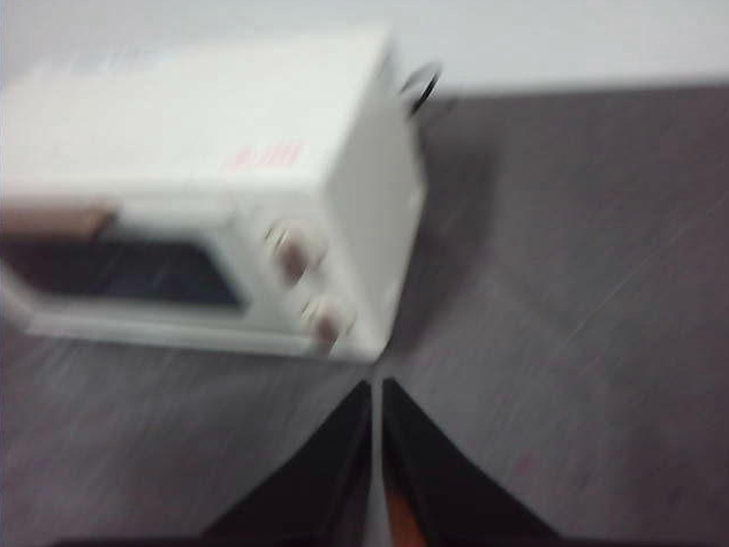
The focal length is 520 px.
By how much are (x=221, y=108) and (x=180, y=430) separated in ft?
0.84

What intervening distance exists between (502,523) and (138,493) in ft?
1.33

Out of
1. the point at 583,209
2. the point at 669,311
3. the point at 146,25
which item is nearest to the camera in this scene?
the point at 669,311

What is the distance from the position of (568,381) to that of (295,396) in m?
0.21

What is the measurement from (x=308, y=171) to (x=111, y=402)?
314 millimetres

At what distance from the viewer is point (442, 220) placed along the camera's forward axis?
53.6cm

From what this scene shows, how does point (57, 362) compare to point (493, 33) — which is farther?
point (493, 33)

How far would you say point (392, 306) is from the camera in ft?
1.36

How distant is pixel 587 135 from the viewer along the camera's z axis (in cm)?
58.4

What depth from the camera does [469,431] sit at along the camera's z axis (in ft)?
1.24

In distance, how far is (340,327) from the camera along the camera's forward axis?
377 millimetres

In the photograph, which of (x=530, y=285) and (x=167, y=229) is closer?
(x=167, y=229)

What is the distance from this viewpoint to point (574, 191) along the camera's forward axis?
1.726 ft

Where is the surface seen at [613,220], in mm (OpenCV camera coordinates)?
(235, -50, 488)

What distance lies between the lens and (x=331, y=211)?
0.29 metres

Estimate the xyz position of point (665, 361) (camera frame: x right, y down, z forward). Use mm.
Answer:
(223, 65, 384)

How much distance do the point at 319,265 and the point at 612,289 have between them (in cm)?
26.0

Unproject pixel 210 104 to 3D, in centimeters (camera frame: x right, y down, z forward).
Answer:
(-10.7, -11.8, 36.4)

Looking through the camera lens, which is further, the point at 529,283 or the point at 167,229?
the point at 529,283

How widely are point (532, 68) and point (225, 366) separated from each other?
20.55 inches

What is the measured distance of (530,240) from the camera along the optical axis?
49.4 centimetres

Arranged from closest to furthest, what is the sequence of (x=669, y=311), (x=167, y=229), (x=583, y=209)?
1. (x=167, y=229)
2. (x=669, y=311)
3. (x=583, y=209)

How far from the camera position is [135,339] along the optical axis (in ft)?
1.67
